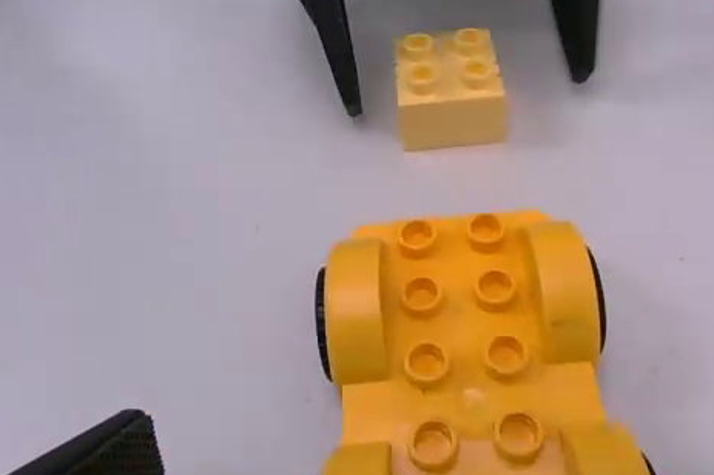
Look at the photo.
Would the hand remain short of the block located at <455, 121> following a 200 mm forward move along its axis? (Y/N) N
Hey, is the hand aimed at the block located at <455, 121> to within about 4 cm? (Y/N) Y
